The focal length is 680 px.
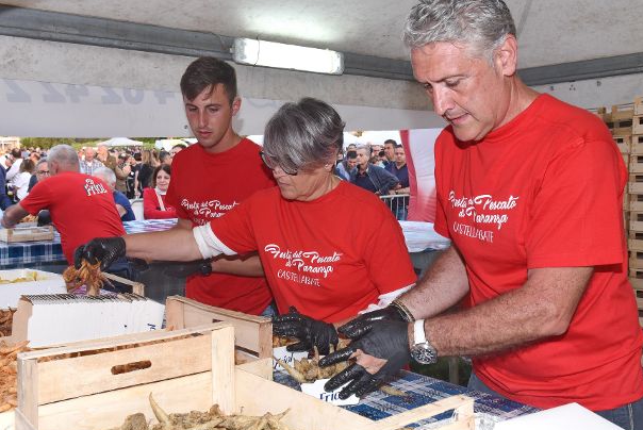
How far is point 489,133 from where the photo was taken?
2304 millimetres

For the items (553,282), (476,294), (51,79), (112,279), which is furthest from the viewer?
(51,79)

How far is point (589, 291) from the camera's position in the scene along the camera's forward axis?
2.16m

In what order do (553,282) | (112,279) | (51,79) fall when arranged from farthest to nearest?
(51,79) > (112,279) > (553,282)

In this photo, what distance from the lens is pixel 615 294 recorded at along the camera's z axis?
220 centimetres

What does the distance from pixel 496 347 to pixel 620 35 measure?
11.8ft

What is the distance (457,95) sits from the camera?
2.08 metres

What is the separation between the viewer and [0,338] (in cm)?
277

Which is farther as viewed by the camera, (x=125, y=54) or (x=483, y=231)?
(x=125, y=54)

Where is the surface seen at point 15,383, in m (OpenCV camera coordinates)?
(-0.92, 0.51, 2.07)

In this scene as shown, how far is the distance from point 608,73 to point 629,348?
3.54 meters

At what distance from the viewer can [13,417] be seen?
65.8 inches

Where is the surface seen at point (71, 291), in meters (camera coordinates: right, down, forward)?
(-1.27, 0.39, 3.49)

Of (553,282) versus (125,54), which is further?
(125,54)

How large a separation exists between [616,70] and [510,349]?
3629 mm

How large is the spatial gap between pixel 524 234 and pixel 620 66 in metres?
3.55

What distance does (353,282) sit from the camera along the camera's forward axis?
2988 mm

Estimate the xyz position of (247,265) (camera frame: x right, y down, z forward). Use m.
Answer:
(-0.41, 0.28, 3.74)

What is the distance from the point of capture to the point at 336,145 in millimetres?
2950

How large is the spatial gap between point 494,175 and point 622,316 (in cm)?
62

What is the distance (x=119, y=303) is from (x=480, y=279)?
56.0 inches

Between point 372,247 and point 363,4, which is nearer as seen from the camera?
point 372,247

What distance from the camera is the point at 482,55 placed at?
6.61 ft
